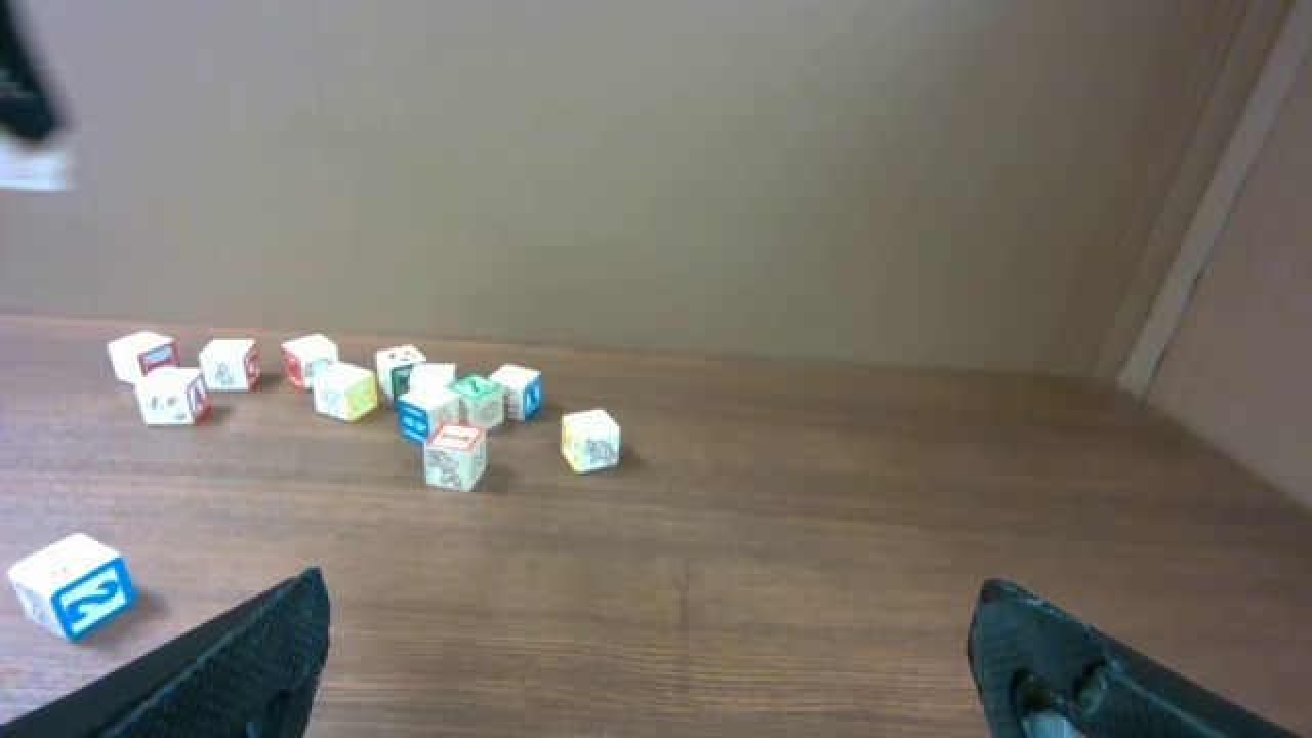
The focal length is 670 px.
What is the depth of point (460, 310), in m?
0.626
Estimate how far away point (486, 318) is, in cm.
63.0
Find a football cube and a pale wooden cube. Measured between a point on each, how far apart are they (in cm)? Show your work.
Football cube: pixel (171, 390), depth ~ 44.4 cm
Pale wooden cube: pixel (70, 581), depth ~ 28.9 cm
Offset in the image plane ~ 10.4 cm
Depth offset = 44.4 - 28.9 = 15.5 cm
Total distance = sqrt(offset in the image plane**2 + depth offset**2) = sqrt(10.4**2 + 15.5**2) = 18.7 cm
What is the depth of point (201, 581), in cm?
32.9
